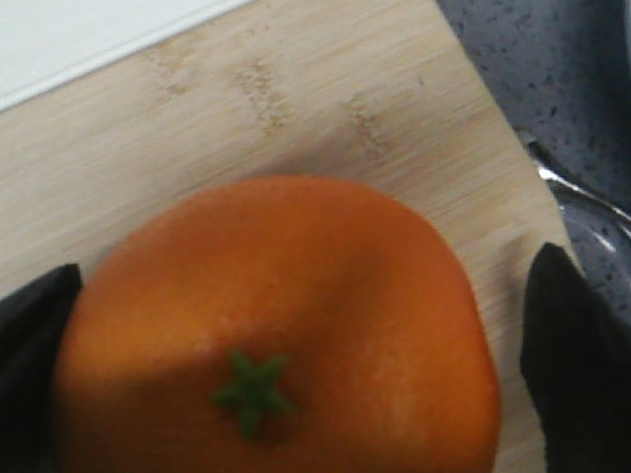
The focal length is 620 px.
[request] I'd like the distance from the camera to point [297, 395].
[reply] Approx. 8.3 cm.
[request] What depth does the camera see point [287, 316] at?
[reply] Approx. 8.5 cm.
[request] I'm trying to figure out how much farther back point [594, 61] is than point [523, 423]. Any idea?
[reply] Approx. 2.9 cm.
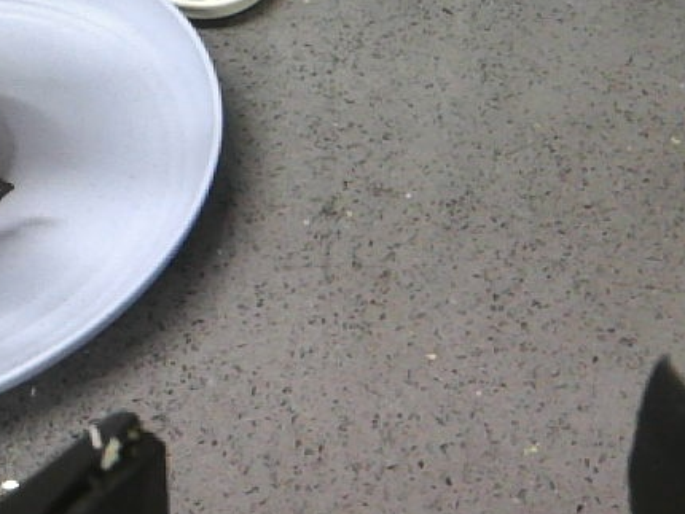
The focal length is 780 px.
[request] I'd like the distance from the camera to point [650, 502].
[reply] Approx. 10.6 cm.
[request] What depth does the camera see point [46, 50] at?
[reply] Approx. 34.2 cm.
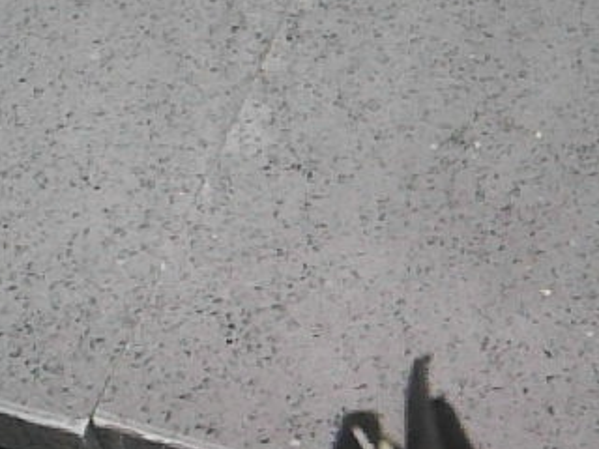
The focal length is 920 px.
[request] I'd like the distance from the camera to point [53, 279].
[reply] Approx. 31.4 cm.
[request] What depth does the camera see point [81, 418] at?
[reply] Approx. 28.8 cm.
